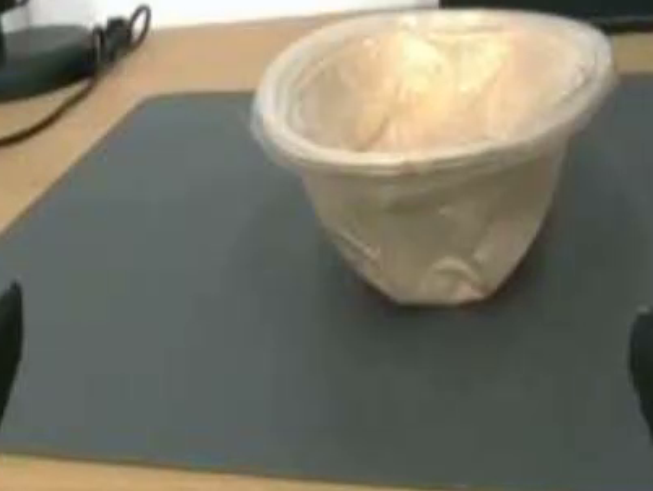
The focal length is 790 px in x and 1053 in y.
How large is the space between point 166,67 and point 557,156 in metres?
0.48

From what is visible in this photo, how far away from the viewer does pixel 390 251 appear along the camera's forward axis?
311 millimetres

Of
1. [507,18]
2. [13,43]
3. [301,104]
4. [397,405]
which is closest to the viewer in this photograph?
[397,405]

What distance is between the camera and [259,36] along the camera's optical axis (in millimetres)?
786

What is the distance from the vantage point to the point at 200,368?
1.077 feet

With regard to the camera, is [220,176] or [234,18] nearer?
[220,176]

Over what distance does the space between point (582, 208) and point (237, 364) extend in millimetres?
193

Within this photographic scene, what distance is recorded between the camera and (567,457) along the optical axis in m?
0.27

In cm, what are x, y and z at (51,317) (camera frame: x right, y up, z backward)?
(-13.4, -2.6, -37.2)

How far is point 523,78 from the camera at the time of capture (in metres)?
0.40

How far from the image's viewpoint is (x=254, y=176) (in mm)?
491

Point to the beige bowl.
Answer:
[432, 147]

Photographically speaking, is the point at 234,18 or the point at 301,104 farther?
the point at 234,18

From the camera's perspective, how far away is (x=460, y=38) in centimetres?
43.6

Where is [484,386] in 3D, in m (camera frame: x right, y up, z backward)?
(0.060, -0.040, -0.302)

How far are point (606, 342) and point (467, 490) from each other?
0.09 m

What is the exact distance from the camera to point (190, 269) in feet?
1.31

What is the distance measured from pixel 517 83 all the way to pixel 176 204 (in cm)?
19.9
